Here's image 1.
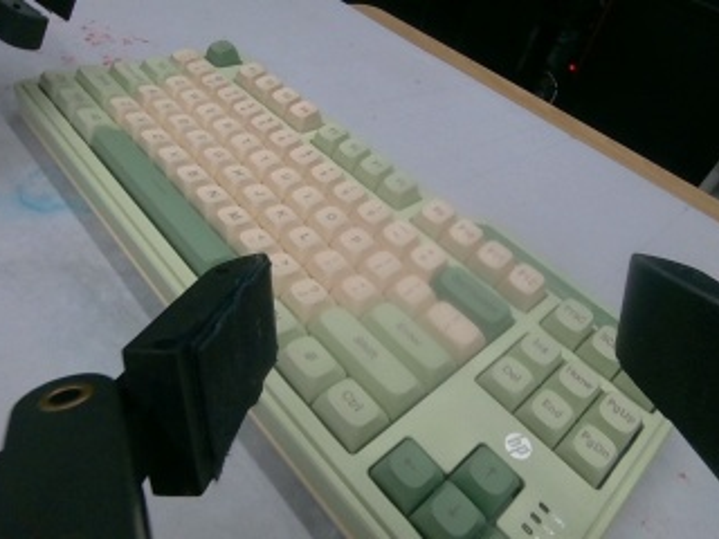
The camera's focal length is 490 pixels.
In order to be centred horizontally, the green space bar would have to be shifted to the right.
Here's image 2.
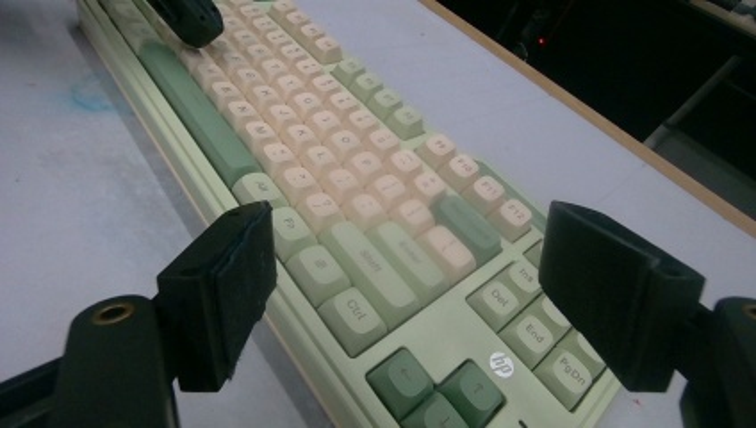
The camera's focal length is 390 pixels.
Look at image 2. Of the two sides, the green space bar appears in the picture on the left.
